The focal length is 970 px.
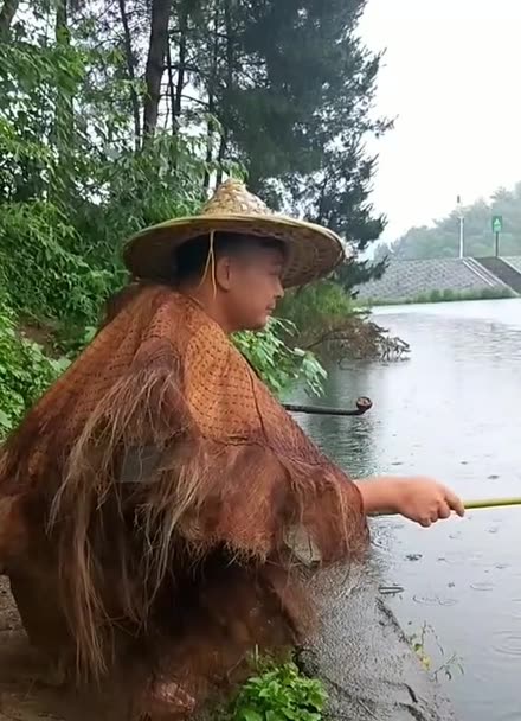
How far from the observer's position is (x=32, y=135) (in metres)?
4.07

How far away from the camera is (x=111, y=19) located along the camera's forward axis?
786 cm

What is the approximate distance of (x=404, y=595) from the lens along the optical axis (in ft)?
8.59

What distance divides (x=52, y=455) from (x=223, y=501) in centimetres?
28

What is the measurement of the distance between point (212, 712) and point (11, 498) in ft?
1.53

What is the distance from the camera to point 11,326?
136 inches

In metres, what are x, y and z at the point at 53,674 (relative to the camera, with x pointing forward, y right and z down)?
(1.54, -0.33, 0.50)

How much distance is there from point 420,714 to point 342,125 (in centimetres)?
785

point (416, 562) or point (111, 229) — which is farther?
point (111, 229)

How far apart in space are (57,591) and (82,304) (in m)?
3.02

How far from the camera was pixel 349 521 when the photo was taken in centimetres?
125

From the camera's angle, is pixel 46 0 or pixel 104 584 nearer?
pixel 104 584

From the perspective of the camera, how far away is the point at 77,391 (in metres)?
1.34

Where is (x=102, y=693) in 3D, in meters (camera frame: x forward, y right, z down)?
(1.41, -0.23, 0.49)

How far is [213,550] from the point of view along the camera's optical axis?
120 cm

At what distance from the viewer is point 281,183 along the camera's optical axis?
834 centimetres

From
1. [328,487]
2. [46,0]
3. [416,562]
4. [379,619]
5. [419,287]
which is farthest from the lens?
[419,287]

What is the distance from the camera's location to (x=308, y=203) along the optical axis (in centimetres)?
883

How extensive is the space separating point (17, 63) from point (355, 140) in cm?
598

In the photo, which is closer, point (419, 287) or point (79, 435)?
point (79, 435)

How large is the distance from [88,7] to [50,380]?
5013 mm

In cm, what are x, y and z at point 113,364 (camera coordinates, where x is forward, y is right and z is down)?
(130, -20, 1)

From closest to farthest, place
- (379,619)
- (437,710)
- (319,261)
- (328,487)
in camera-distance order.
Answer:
(328,487) < (319,261) < (437,710) < (379,619)
